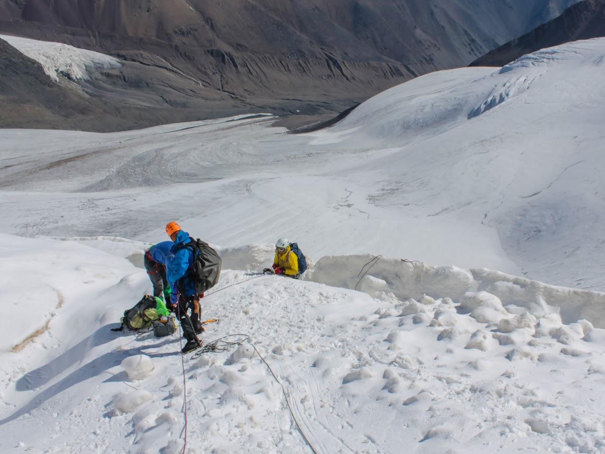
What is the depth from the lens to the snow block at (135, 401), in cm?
364.1
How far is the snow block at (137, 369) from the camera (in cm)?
398.6
